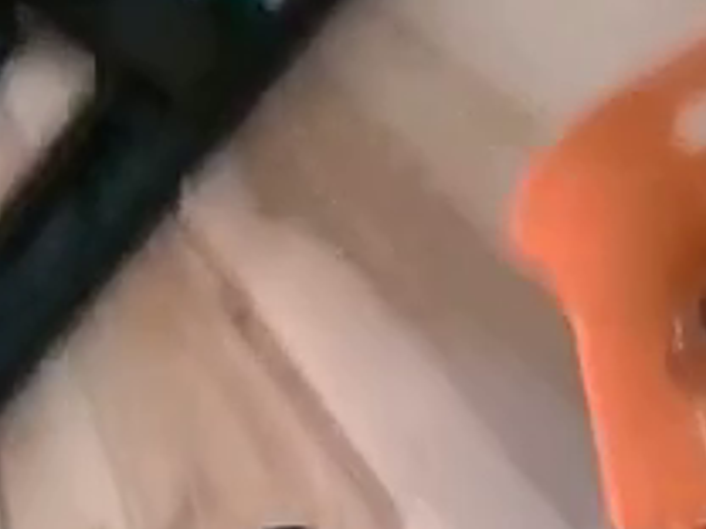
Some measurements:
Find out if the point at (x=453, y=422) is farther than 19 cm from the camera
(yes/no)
Yes.
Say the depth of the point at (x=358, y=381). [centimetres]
32.1
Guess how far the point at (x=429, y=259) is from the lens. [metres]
0.324
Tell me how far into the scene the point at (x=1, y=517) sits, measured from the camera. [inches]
16.1
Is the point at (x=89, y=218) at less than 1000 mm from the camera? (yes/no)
Yes.
